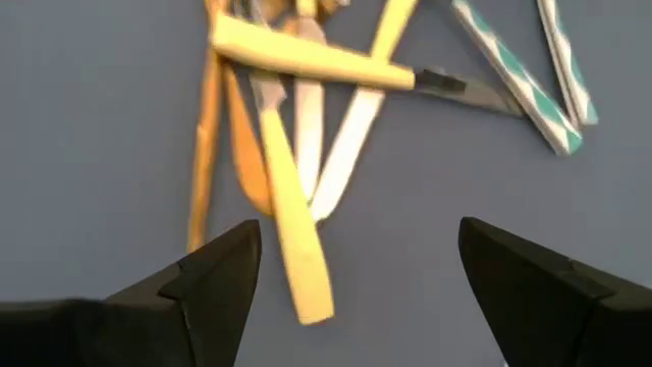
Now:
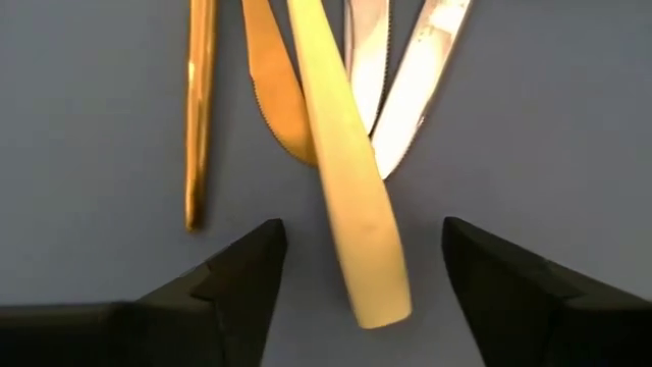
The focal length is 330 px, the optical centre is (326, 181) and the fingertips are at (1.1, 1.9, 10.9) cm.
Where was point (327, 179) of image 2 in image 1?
[281, 226]
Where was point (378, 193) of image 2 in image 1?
[312, 236]
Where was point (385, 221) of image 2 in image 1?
[316, 255]
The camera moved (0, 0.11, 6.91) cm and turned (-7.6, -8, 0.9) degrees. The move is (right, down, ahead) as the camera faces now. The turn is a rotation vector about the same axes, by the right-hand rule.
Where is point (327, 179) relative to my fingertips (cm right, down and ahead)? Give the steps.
Same point in image 1: (281, 226)
Lens distortion: small
Corrected for the turn = (281, 226) rotated by (7.6, 8, -0.9) degrees = (328, 182)
Disparity in y = 182 - 179 = 3 px, too small to triangulate
Estimated depth ≈ 9.4 cm
Right of the camera = (x - centre x) * depth / focal length = (327 - 326) * 9.4 / 330 = 0.0 cm
Down from the camera = (y - centre y) * depth / focal length = (179 - 181) * 9.4 / 330 = -0.1 cm
Offset = (right, down, depth) - fingertips = (0.0, -0.1, 9.4) - (1.1, 1.9, 10.9) = (-1.1, -2.0, -1.5) cm
Between the fingers? no
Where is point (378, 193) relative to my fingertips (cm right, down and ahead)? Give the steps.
Same point in image 1: (312, 236)
Lens distortion: small, but the point shifts too little to triangulate reliably
Estimated depth ≈ 9.4 cm
Right of the camera = (x - centre x) * depth / focal length = (378 - 326) * 9.4 / 330 = 1.5 cm
Down from the camera = (y - centre y) * depth / focal length = (193 - 181) * 9.4 / 330 = 0.3 cm
Offset = (right, down, depth) - fingertips = (1.5, 0.3, 9.4) - (1.1, 1.9, 10.9) = (0.4, -1.6, -1.5) cm
Between the fingers? no
